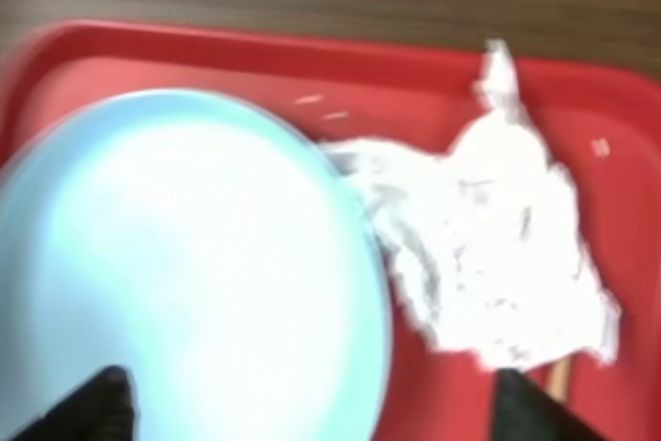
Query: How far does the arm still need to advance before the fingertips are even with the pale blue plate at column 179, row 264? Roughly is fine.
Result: 157mm
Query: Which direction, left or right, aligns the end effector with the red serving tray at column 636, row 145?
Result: Right
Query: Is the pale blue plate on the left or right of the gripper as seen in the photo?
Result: Left
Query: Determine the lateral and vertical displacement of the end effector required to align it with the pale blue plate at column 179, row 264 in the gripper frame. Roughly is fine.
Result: Left by 57mm; down by 81mm
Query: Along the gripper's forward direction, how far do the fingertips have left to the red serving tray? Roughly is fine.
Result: 139mm
